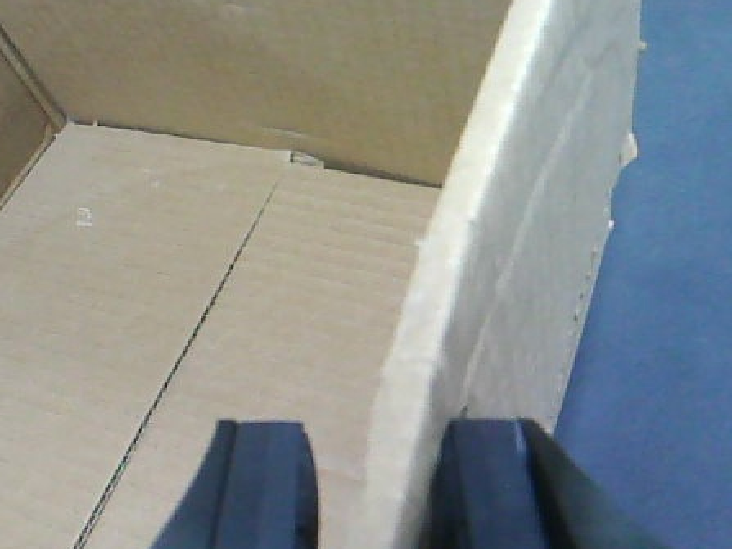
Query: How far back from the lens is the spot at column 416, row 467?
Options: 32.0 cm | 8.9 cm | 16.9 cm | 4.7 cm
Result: 8.9 cm
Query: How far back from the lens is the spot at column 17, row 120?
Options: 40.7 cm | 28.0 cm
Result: 40.7 cm
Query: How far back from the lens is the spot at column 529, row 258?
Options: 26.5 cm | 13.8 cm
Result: 13.8 cm
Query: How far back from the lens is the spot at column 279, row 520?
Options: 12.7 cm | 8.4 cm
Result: 8.4 cm
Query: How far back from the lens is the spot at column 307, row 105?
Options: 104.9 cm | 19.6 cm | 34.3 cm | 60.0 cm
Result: 34.3 cm
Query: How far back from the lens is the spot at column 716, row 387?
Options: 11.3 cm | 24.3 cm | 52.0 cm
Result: 52.0 cm
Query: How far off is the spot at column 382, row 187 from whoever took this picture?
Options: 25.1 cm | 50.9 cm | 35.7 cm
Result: 35.7 cm
